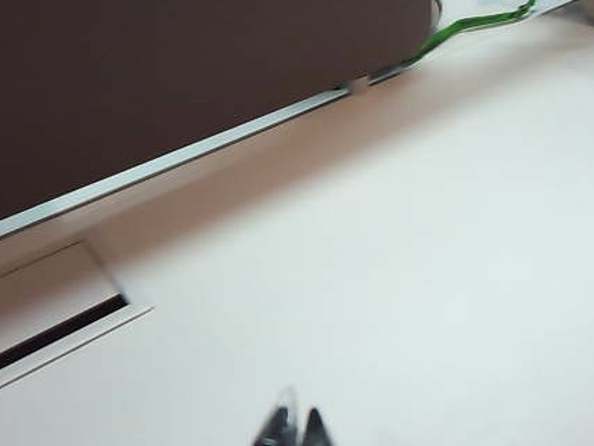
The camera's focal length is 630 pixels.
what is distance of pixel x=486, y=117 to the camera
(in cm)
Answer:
60
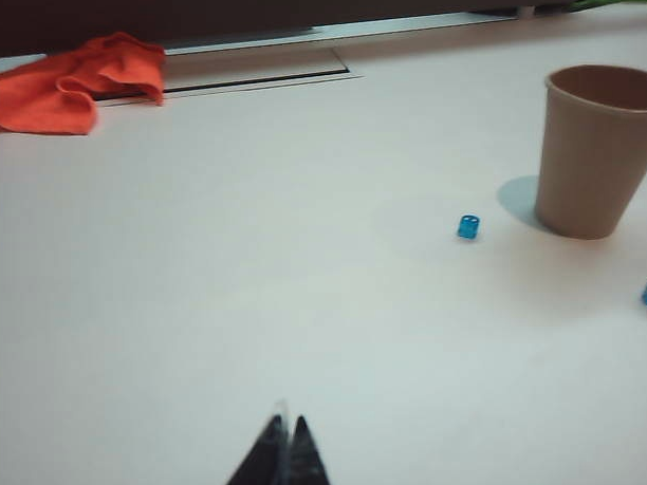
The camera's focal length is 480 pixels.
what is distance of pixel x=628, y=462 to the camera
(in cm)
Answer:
20
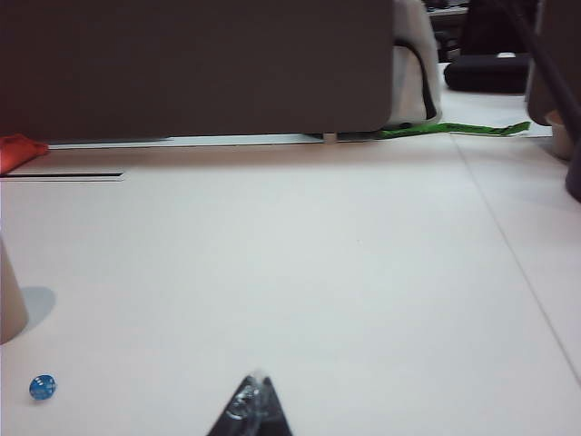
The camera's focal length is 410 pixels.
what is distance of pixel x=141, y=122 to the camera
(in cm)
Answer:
73
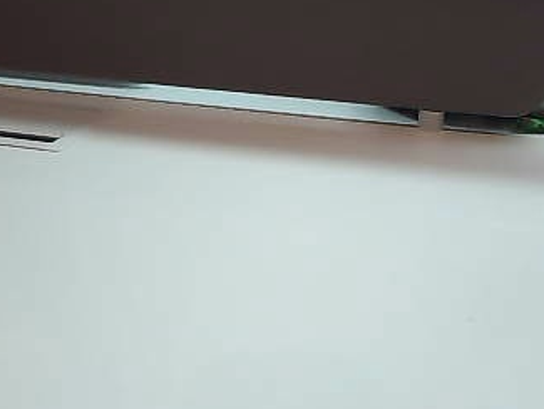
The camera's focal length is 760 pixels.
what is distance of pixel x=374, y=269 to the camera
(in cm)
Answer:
48
